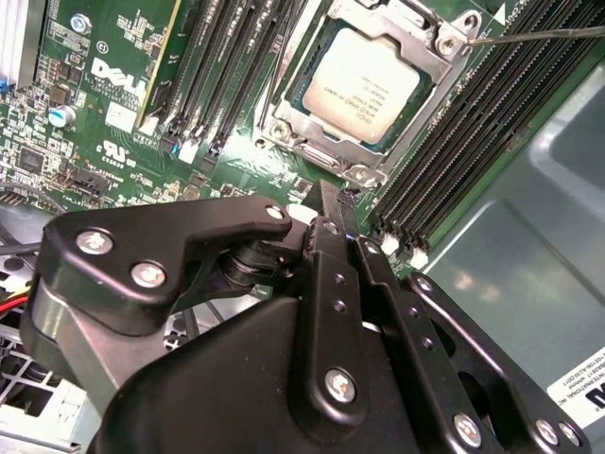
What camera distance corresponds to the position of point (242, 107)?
180 millimetres

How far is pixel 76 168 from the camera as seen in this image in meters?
0.198

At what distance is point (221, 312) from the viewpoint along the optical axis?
265 mm

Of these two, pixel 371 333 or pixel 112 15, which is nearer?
pixel 371 333

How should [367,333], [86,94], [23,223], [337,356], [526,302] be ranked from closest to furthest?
[337,356], [367,333], [526,302], [86,94], [23,223]

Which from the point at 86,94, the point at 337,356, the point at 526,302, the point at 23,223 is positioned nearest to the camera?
the point at 337,356

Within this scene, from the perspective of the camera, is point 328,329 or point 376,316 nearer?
point 328,329

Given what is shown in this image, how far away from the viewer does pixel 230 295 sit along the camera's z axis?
10.8 cm

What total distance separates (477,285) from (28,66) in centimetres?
23.3

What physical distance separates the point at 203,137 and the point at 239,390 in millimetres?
144

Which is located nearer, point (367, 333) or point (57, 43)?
point (367, 333)

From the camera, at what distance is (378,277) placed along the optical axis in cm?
11.1

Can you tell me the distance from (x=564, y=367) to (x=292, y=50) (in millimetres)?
164

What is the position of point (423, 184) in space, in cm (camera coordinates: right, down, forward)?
(6.5, -2.1, 19.9)

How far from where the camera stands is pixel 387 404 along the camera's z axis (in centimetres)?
7.2

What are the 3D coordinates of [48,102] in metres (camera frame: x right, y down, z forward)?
(-0.123, -0.060, 0.180)

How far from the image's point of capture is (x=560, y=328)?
0.450ft

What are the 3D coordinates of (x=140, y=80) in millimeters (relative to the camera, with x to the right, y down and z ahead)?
(-76, -68, 175)

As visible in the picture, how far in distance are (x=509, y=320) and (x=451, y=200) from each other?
7.1 cm

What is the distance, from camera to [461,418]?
0.068 metres

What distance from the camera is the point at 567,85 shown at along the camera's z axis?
175 mm

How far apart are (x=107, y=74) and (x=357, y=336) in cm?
16.9

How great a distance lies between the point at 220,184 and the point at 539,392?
16.4 cm
